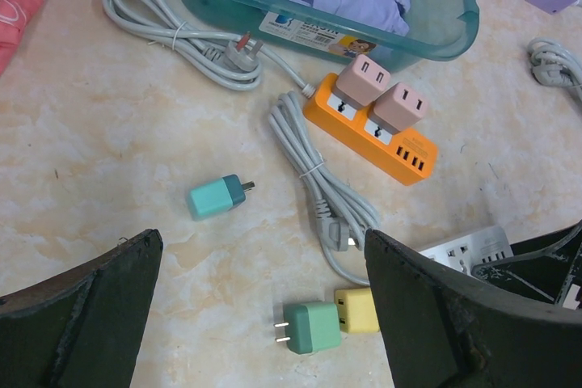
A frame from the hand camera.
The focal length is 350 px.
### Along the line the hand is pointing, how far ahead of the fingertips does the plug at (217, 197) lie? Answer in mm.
about 110 mm

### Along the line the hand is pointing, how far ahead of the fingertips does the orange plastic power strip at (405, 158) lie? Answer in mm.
about 201 mm

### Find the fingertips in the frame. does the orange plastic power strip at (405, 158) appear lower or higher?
higher

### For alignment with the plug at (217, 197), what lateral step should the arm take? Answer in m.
left by 0.04 m

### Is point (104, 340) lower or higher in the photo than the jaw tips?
lower

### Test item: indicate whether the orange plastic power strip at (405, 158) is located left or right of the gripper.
right

